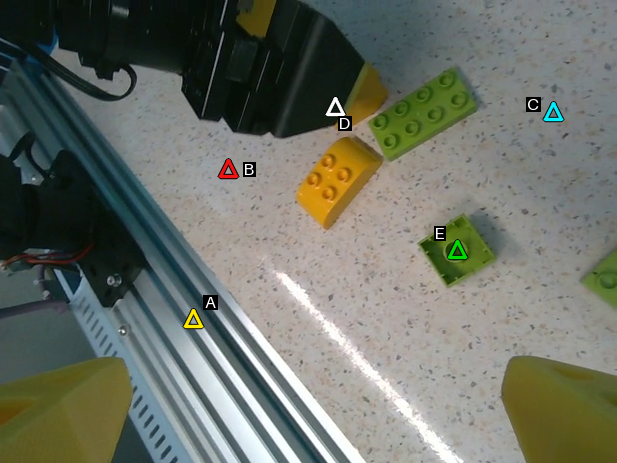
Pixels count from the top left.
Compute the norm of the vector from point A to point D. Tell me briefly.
Measured in 3D, the distance from point A to point D is 229 millimetres.
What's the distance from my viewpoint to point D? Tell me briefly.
Looking through the camera, point D is about 197 millimetres away.
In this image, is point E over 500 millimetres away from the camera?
No.
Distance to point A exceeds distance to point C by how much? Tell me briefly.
Measured from the camera, point A sits behind point C by 115 millimetres.
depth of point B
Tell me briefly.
The camera sees point B at a depth of 331 millimetres.
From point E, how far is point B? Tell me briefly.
Measured point to point, point E and point B are 204 millimetres apart.
